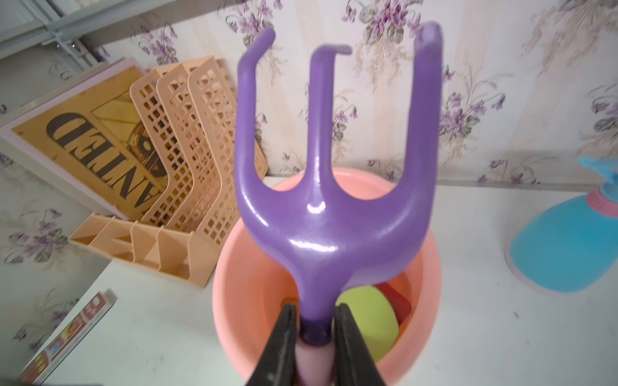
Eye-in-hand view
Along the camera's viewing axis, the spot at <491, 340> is 0.278 m out.
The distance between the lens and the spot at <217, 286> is 0.219 m.
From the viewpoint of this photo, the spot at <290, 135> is 0.519 m away.
